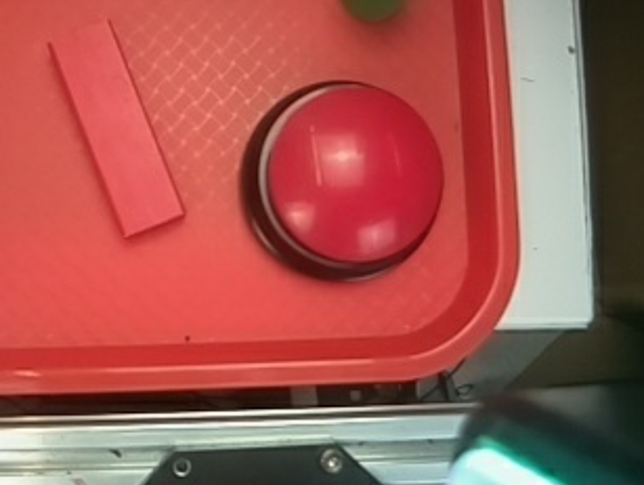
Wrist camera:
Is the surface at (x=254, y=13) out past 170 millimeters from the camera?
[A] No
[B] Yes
[B]
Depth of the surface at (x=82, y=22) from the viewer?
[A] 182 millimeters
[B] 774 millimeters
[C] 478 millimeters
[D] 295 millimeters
[D]
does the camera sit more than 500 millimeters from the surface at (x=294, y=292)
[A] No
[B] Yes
[A]
